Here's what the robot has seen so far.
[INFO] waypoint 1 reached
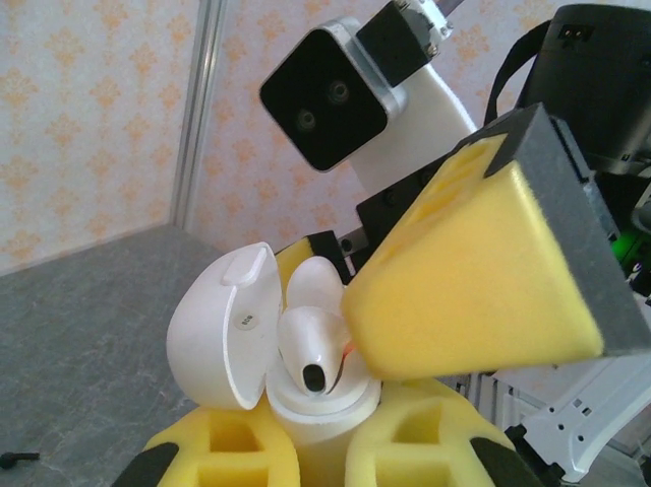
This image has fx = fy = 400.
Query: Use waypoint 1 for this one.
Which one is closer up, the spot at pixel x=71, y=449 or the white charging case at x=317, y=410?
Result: The white charging case at x=317, y=410
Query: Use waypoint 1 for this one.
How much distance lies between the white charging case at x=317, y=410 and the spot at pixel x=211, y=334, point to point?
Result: 0.9 inches
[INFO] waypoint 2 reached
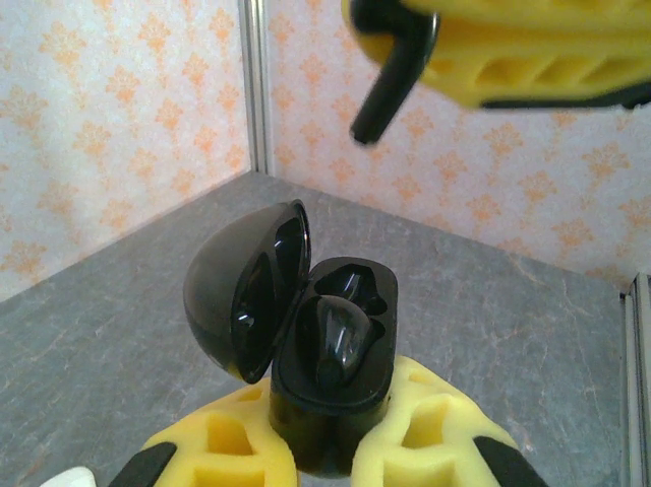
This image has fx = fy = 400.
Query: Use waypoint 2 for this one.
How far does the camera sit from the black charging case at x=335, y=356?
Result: 2.4 inches
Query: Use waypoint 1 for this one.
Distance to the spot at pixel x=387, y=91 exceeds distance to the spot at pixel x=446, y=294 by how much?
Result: 3.0 inches
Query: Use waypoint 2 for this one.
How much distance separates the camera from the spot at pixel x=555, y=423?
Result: 15.8 inches
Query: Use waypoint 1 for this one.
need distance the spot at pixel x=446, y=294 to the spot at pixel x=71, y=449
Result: 20.1 inches
